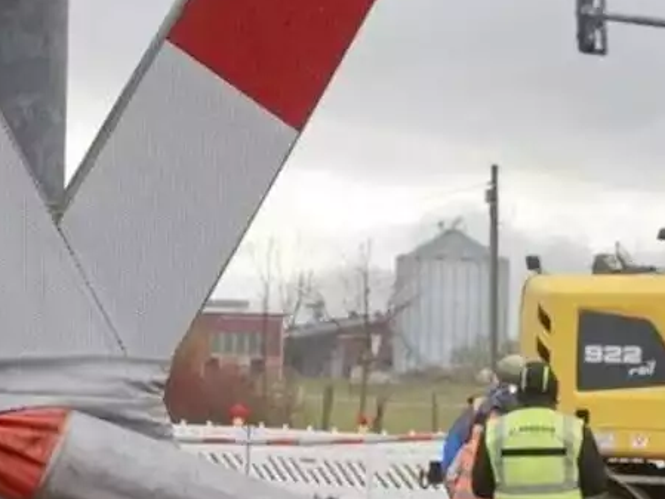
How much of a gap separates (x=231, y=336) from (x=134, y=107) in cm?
5304

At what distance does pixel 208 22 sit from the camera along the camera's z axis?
2.04 metres

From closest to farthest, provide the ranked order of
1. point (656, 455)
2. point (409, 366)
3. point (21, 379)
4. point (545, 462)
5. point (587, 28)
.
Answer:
point (21, 379)
point (545, 462)
point (656, 455)
point (587, 28)
point (409, 366)

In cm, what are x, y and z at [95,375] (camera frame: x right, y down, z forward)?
(-23, 12, 203)

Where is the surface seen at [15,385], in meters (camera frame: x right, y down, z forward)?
(-0.30, 0.13, 2.00)

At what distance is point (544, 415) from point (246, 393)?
30.6 meters

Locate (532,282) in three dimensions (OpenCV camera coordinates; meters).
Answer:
(1.40, 0.23, 14.25)

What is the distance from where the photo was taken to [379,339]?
179ft

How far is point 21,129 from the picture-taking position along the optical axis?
7.25ft

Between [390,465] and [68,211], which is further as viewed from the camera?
[390,465]

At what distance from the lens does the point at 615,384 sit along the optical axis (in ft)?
44.7

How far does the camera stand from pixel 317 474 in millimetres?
23382

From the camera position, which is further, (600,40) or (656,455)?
(600,40)

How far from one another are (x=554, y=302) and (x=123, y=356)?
11.9 metres

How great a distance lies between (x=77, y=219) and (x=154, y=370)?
0.17 metres

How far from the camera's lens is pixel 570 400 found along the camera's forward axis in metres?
13.8

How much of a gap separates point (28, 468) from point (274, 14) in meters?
0.51

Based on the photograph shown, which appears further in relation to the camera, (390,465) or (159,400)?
(390,465)

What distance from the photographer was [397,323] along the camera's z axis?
61.1 metres

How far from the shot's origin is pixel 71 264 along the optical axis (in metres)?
2.03

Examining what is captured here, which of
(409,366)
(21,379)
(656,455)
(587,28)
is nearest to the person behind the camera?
(21,379)

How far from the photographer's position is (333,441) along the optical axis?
23.8 m

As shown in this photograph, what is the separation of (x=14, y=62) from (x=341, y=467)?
21.3 meters
